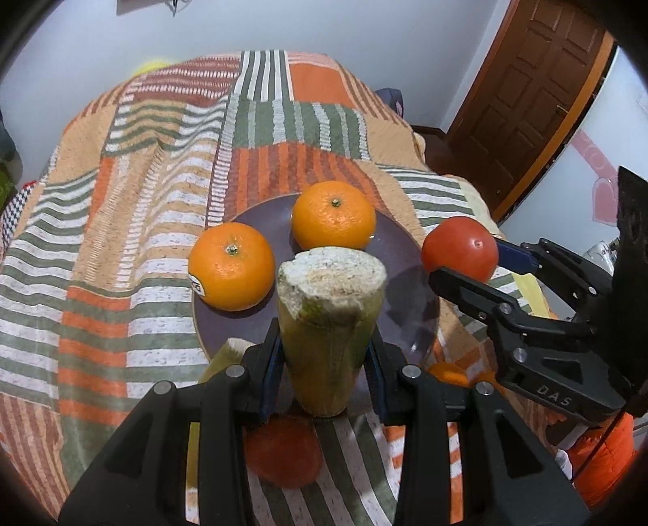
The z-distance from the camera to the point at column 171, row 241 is 7.0 inches.
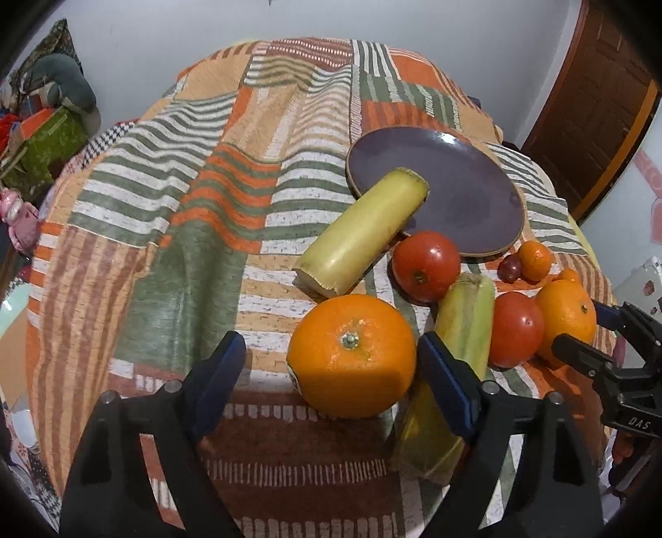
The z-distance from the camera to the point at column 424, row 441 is 3.4 inches.
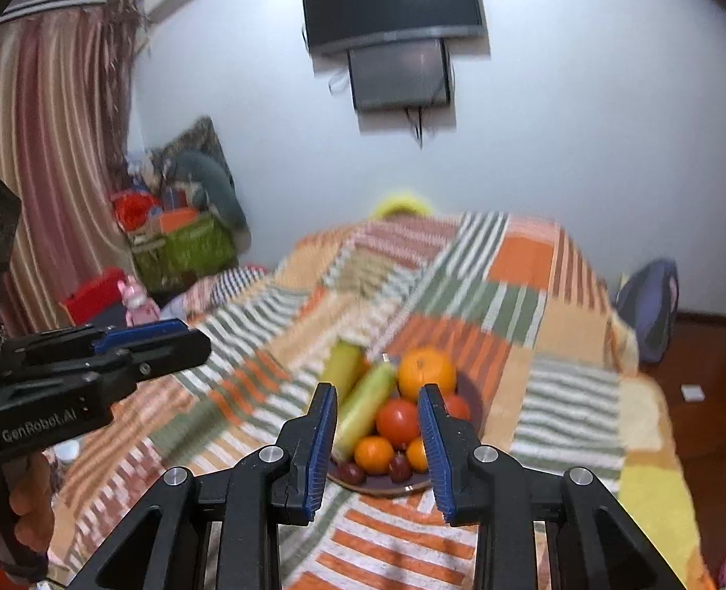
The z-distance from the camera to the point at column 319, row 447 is 3.3 inches.
